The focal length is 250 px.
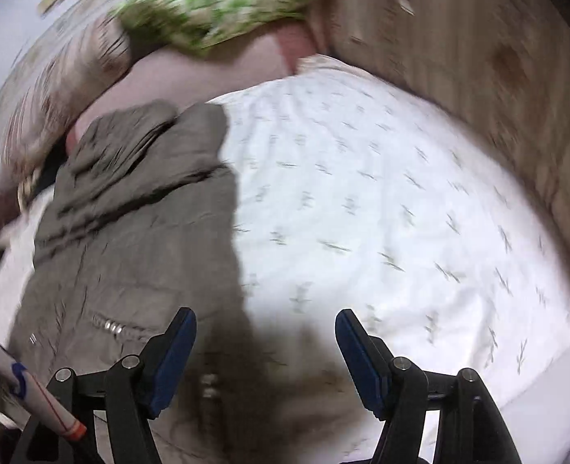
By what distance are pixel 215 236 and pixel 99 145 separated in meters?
0.34

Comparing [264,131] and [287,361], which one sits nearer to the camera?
[287,361]

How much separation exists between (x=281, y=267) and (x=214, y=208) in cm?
8.5

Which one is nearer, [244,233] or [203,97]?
[244,233]

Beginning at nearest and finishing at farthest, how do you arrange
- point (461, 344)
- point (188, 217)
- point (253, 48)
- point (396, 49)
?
point (461, 344)
point (188, 217)
point (396, 49)
point (253, 48)

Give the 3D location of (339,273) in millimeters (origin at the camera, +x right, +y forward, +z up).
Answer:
(45, 203, -34)

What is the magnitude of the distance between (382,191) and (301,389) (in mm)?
200

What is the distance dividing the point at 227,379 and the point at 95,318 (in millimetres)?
173

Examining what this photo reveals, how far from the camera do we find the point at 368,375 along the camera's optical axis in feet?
0.24

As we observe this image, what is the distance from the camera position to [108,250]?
0.28 meters

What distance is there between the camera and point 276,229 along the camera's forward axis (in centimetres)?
25.3

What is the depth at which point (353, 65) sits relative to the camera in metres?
0.48

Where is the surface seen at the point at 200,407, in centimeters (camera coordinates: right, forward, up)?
(-5.6, 13.5, -12.0)

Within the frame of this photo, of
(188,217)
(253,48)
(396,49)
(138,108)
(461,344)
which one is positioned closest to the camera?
(461,344)

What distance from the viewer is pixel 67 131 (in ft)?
1.70

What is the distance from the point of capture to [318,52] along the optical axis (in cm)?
54.3

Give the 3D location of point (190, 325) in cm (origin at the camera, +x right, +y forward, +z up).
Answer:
(-4.0, 9.7, -4.0)

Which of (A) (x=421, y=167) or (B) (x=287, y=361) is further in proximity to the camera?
(A) (x=421, y=167)

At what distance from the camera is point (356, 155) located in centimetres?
29.2

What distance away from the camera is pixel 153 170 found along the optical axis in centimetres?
29.7

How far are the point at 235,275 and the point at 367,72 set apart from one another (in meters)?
0.50

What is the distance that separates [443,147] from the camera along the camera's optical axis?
260mm

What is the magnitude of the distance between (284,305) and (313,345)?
0.04 meters
